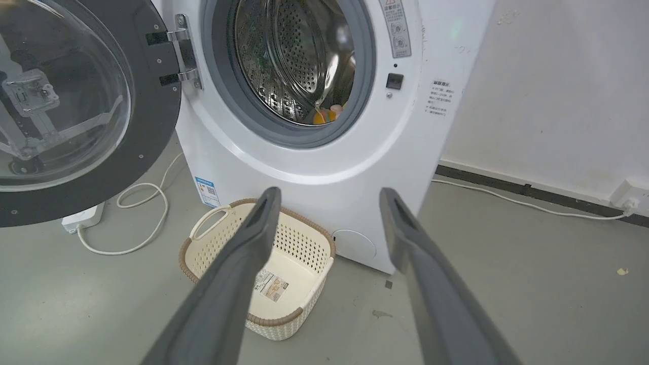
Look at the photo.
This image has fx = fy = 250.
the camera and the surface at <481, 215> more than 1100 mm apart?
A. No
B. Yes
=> A.
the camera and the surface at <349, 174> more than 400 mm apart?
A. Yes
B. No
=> A.
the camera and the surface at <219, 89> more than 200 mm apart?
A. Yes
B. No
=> A.
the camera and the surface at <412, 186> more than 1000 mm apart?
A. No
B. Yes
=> A.
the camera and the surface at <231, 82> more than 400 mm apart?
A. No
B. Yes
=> B.
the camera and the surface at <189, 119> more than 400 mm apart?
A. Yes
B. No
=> A.
